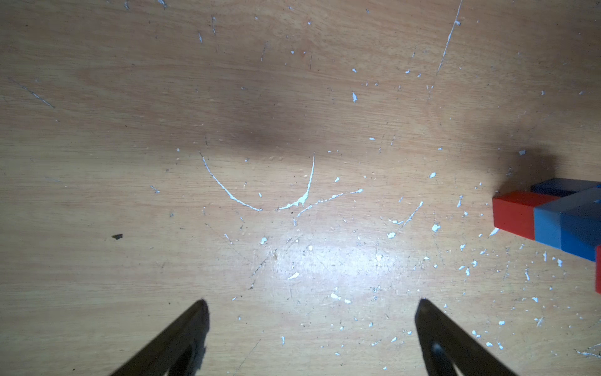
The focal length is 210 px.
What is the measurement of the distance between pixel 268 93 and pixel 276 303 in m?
0.190

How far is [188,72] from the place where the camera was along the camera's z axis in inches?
6.72

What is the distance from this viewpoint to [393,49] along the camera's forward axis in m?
0.189

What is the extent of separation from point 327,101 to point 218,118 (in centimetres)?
9.6

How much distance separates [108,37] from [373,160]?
23.5 cm

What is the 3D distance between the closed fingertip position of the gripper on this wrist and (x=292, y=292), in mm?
132

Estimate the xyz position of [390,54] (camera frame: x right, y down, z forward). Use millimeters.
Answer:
(78, -113, 190)

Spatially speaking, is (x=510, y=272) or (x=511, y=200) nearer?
(x=511, y=200)

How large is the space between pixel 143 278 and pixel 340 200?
0.196 m

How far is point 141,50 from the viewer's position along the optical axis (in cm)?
16.4

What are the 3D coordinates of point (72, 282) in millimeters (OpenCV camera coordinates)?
(-206, 78, 186)

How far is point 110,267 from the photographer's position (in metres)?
0.188

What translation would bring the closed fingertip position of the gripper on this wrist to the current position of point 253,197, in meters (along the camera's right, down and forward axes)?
(-0.047, -0.043, 0.100)

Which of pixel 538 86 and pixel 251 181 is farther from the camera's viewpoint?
pixel 538 86

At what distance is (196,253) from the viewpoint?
196 mm

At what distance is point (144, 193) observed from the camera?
0.596 ft

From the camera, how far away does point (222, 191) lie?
0.190m

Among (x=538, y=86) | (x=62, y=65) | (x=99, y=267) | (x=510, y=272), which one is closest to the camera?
(x=62, y=65)

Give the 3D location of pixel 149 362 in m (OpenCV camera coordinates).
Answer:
(-0.047, 0.049, 0.063)

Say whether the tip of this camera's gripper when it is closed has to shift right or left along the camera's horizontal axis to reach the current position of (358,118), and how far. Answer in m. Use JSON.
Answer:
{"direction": "right", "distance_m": 0.051}

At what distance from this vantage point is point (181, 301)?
0.202 m

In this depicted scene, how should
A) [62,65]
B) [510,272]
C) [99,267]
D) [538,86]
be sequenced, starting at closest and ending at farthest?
1. [62,65]
2. [99,267]
3. [538,86]
4. [510,272]

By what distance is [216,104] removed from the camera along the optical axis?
177 mm

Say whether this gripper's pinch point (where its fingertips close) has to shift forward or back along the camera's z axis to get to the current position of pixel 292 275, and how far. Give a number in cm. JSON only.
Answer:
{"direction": "forward", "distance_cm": 11.8}

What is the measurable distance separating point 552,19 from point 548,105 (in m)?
0.076
